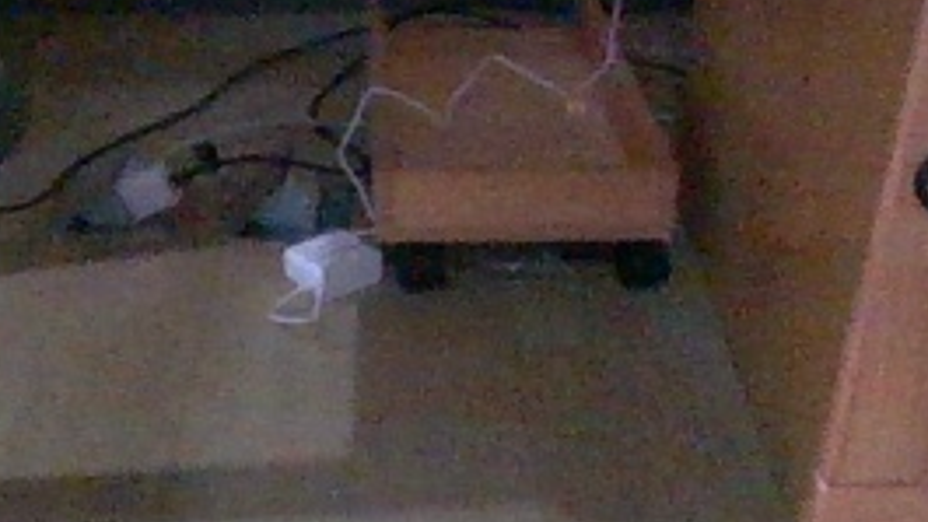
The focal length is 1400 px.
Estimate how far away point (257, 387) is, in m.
1.08
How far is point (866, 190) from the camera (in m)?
0.80
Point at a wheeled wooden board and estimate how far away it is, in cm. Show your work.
Pixel: (523, 183)
Endpoints: (372, 145), (666, 141)
Size in the image = √((666 − 372)² + (145 − 141)²) = 294 px
True size ≈ 25.8 cm
Depth = focal length × true size / size in the image = 1400 × 25.8 / 294 = 122.9 cm
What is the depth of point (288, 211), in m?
1.33
